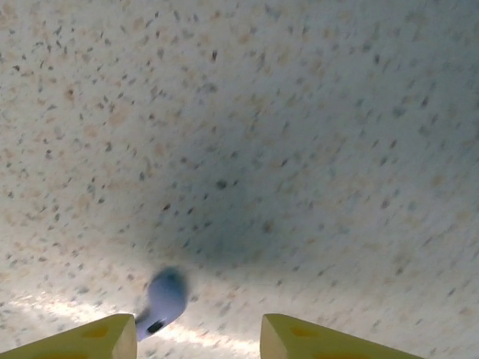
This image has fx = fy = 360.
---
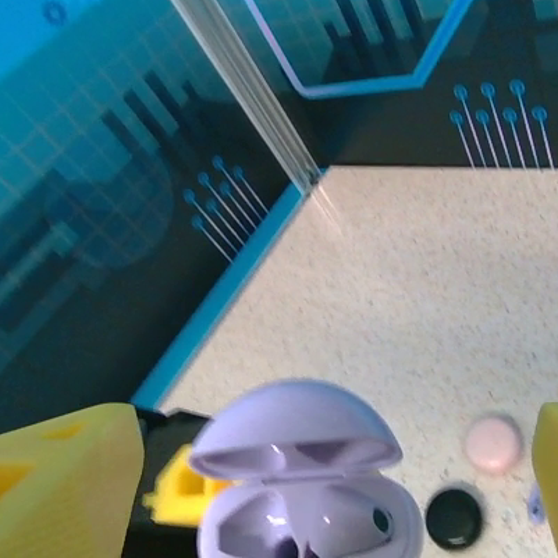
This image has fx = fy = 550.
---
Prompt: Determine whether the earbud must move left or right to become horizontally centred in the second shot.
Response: left

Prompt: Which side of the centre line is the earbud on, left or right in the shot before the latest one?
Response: left

